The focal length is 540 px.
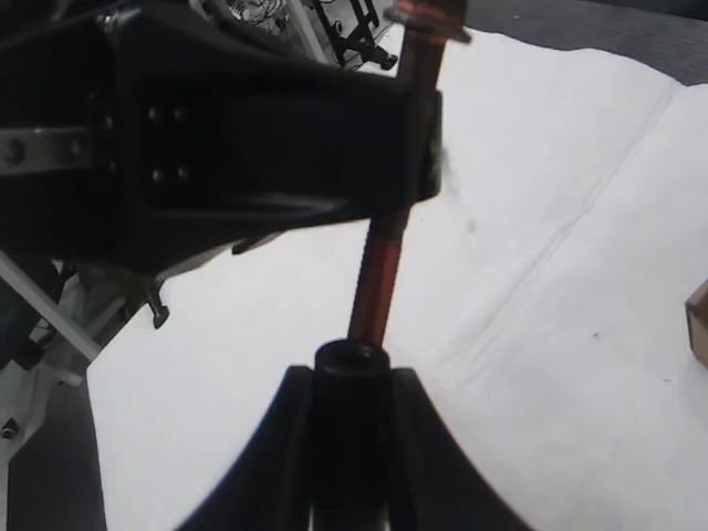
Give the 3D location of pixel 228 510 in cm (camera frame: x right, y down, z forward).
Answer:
(-1.8, 3.7, 7.7)

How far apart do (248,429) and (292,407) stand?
1.286 ft

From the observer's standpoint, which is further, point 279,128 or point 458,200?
point 458,200

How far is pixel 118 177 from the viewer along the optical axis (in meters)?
0.124

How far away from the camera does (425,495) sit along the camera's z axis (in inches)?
3.23

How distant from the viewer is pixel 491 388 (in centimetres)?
38.5

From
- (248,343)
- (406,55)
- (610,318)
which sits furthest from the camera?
(248,343)

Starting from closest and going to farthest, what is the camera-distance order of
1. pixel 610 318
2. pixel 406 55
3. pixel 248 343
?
pixel 406 55 < pixel 610 318 < pixel 248 343

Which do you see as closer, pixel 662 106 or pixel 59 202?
pixel 59 202

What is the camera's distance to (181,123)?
12.0 centimetres

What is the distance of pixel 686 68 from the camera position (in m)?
0.486

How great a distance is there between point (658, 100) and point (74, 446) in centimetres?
64.5

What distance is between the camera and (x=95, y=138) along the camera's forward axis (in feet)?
0.408

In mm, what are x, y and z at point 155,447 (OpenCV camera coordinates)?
(-184, 185, 508)

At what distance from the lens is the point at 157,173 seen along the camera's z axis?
0.123 meters

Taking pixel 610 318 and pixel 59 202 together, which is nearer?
pixel 59 202

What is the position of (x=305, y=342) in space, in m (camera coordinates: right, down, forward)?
(-0.048, 0.089, 0.501)

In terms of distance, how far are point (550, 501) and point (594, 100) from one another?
0.353 metres

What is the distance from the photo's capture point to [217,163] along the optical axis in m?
0.121

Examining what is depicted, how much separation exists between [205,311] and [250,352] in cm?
9.9

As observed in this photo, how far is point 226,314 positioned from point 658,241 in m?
0.399

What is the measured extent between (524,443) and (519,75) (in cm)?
38.1

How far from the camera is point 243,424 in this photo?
47.0 centimetres
